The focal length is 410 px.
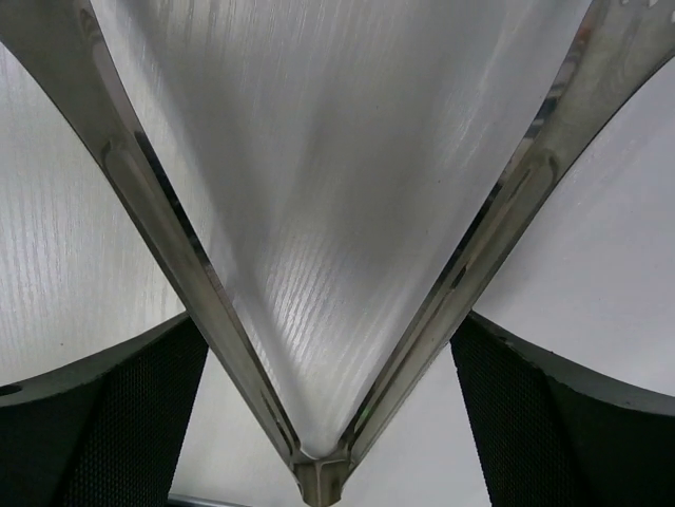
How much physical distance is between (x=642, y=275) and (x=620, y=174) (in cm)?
4.2

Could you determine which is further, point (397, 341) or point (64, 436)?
point (397, 341)

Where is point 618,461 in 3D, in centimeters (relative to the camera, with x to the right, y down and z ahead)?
(4.3, 3.1, 6.2)

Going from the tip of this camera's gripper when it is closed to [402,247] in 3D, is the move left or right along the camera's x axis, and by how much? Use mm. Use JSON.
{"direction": "right", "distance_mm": 24}

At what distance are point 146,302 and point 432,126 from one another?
0.366ft

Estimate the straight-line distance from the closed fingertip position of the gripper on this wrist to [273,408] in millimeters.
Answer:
57

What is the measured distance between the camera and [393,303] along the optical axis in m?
0.144

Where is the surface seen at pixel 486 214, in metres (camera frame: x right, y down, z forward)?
(0.044, -0.012, 0.121)

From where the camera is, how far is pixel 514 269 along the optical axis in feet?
0.437

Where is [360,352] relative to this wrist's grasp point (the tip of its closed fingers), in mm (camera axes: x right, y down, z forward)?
(12, 16, 10)

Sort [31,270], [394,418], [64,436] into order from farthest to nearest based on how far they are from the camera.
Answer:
1. [394,418]
2. [31,270]
3. [64,436]

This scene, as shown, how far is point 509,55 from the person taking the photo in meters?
0.095

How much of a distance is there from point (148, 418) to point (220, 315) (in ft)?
0.140

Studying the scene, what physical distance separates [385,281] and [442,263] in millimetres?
19

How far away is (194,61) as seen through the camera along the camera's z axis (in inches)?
3.79

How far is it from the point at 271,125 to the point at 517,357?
0.083m

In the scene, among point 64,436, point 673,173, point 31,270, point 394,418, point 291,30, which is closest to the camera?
point 64,436

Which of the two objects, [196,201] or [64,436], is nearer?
[64,436]

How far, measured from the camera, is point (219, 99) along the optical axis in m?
0.102

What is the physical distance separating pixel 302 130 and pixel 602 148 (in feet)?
0.260

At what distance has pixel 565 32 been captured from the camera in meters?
0.091

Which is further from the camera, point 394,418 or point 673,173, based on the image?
point 394,418

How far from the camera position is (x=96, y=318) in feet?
0.493

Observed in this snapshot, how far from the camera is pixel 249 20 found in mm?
91

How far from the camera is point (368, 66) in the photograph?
0.317 ft

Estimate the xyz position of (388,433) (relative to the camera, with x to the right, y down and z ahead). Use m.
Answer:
(0.025, 0.084, 0.197)

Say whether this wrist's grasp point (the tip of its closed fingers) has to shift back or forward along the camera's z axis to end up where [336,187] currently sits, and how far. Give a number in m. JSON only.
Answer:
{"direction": "back", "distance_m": 0.033}
